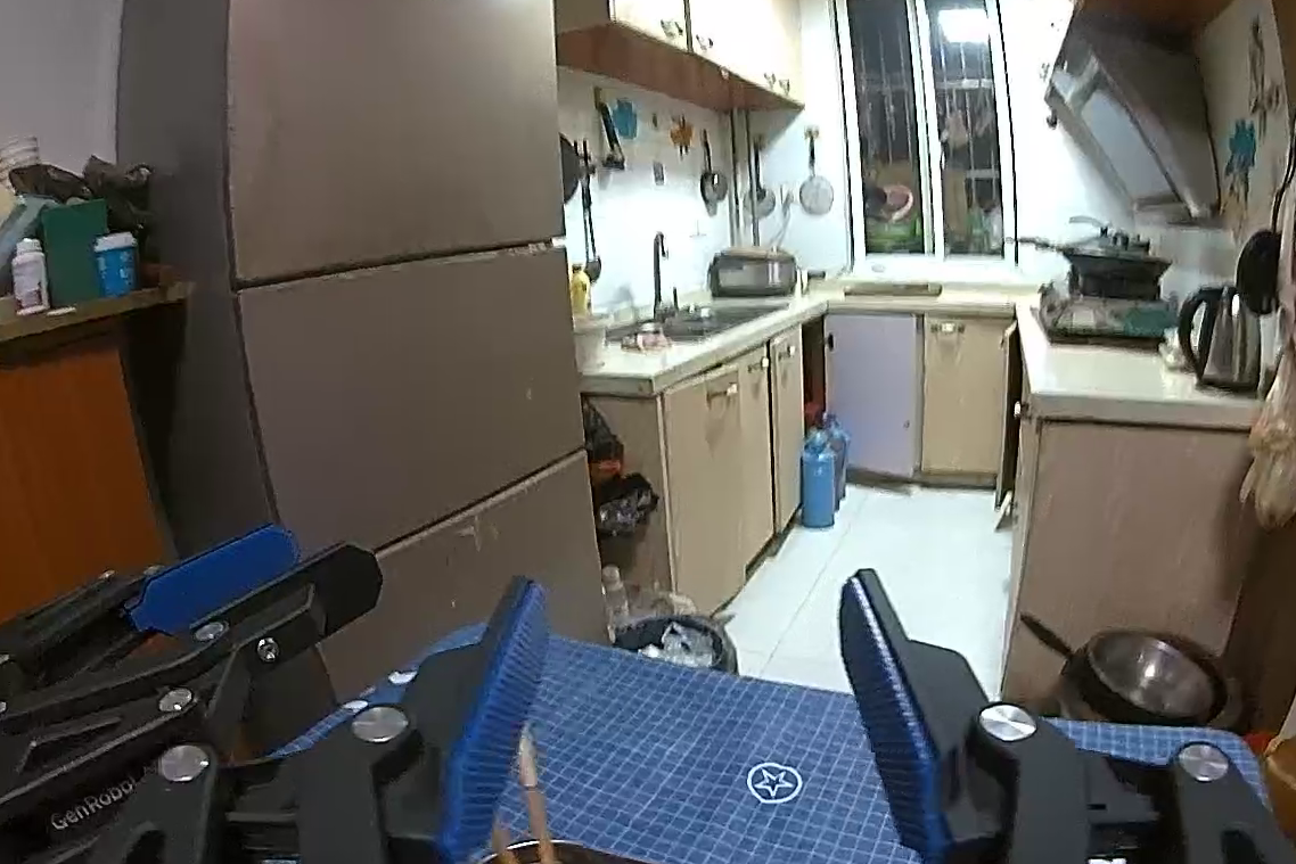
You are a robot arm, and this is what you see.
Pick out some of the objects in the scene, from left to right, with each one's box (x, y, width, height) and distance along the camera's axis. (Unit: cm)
1. blue water bottle: [801, 429, 36, 99]; 253.6 cm
2. black frying pan: [1019, 614, 218, 112]; 110.6 cm
3. gas stove: [1039, 285, 139, 64]; 164.9 cm
4. range hood: [1047, 16, 173, 205]; 142.8 cm
5. electric kettle: [1178, 285, 84, 109]; 112.4 cm

